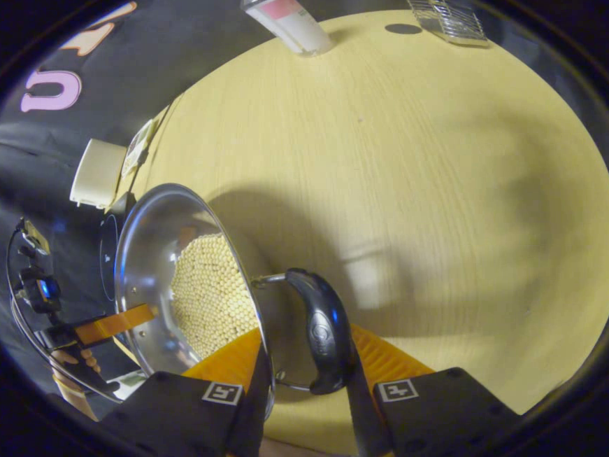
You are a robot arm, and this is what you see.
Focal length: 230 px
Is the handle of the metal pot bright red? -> No, the handle is black.
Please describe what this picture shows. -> A gripper with orange fingers grasps the black handle of a tilted metal pot containing small, pale, round pieces, above a light wooden table with a dark backdrop beyond it.
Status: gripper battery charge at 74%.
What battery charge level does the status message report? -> 74%.
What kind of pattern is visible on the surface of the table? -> A light wood grain.
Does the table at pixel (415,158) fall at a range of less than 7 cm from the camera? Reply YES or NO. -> NO
